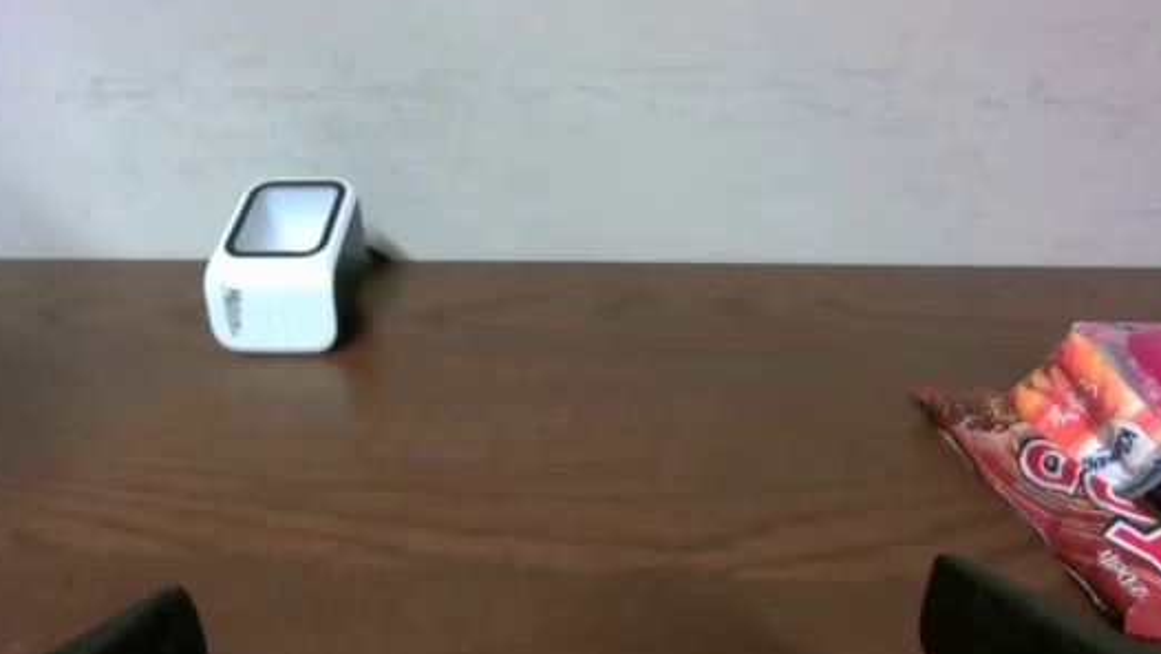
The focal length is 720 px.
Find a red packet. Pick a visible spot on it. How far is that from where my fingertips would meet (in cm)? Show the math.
Where the fingertips would meet: at (541, 638), depth ≈ 9.5 cm
Red packet: at (1155, 586), depth ≈ 27.7 cm
Forward = object depth - fingertip depth = 27.7 - 9.5 = 18.2 cm
Right of the fingertips ≈ 23.9 cm
Down from the fingertips ≈ 4.8 cm
Total distance = √(forward² + right² + down²) = √(18.2² + 23.9² + 4.8²) = 30.4 cm
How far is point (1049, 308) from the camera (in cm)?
52.5
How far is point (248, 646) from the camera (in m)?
0.290
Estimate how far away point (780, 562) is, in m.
0.323
